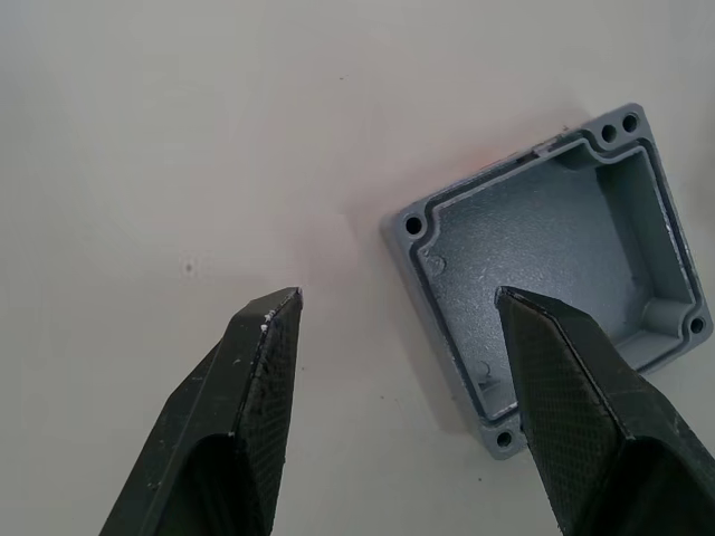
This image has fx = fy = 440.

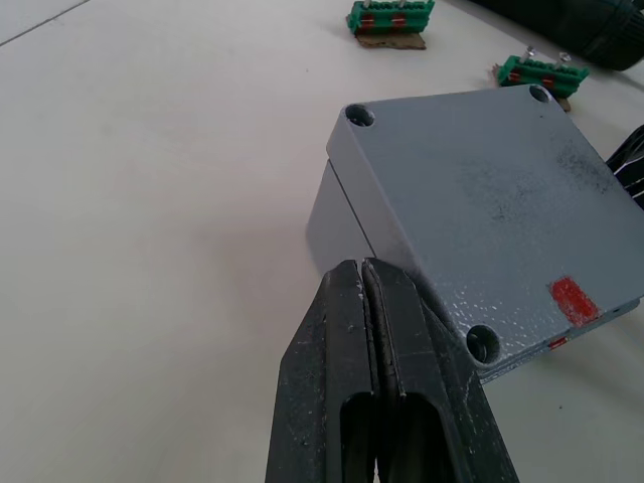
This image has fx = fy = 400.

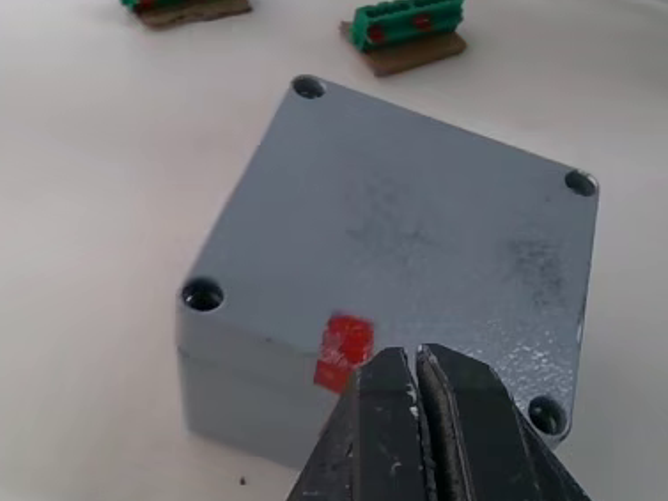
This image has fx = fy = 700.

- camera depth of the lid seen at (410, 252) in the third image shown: 148 mm
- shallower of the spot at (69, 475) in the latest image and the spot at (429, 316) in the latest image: The spot at (429, 316) in the latest image
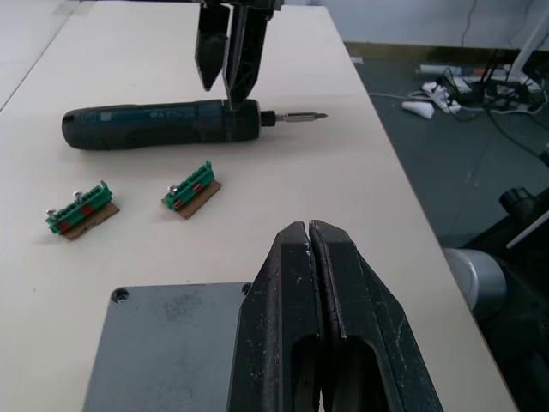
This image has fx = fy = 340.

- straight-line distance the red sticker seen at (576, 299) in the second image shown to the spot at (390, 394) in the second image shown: 62 mm
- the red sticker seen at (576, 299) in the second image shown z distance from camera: 94 mm
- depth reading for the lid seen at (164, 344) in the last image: 149 mm
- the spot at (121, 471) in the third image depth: 162 mm
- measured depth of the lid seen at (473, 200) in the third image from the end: 101 mm
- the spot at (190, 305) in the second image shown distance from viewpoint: 131 mm
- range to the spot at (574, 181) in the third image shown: 171 mm
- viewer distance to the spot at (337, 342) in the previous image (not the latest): 130 mm
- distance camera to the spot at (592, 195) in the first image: 136 mm
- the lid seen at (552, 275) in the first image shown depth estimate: 137 mm
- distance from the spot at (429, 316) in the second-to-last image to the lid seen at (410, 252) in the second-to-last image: 16 mm
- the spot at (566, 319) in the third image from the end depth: 91 mm
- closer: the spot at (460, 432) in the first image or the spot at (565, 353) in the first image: The spot at (565, 353) in the first image
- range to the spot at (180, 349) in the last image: 148 mm
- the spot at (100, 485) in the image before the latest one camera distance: 159 mm
